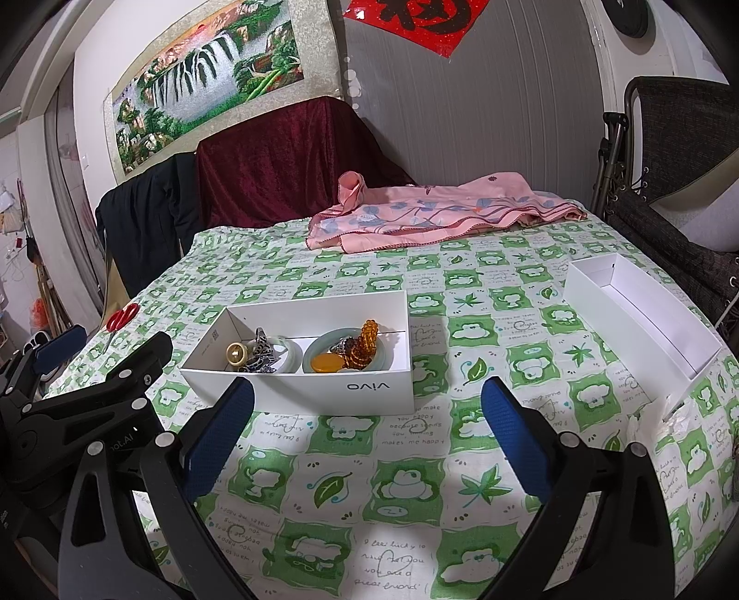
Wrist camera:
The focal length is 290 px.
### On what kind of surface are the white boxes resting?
They rest on a surface covered with a green and white patterned cloth.

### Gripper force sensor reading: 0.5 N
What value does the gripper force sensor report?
0.5 N

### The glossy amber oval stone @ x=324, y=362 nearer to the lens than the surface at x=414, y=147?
yes

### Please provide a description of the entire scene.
Black gripper fingers with blue pads extend over a surface covered by a green and white patterned cloth, on which an open white box holds bangles, amber-coloured items and other small ornaments. A second, empty white box stands to the right, a pair of red-handled scissors lies to the left, and a pink patterned cloth is bunched towards the back. Behind the surface are a dark red cloth, a landscape picture on the wall and a red decoration bearing black writing.

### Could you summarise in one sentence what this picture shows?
The picture shows robotic grippers positioned around an open white box of bangles and small ornaments, with an empty white box and a pink cloth nearby.

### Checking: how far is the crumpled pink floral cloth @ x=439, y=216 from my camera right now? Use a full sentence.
The z-distance from the camera to the crumpled pink floral cloth @ x=439, y=216 is 453 millimetres.

